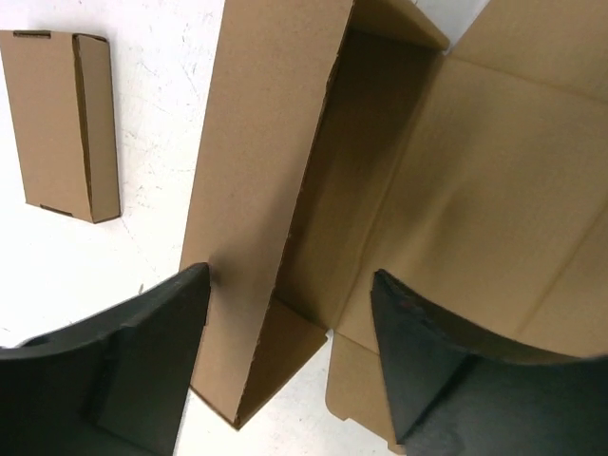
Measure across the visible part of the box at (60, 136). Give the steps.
Physical span: about 12.6 cm
Edge pixels: (53, 32), (66, 214)
Span in pixels = sqrt((66 - 53)^2 + (214 - 32)^2) = 182 px
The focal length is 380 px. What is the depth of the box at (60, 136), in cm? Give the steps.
Depth = focal length * physical span / span in pixels = 380 * 12.6 / 182 = 26.3 cm
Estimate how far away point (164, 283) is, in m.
0.12
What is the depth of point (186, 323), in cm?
11.9
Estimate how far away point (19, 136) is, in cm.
28.4
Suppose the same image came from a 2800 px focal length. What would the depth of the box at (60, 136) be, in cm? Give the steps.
Depth = focal length * physical span / span in pixels = 2800 * 12.6 / 182 = 193.8 cm
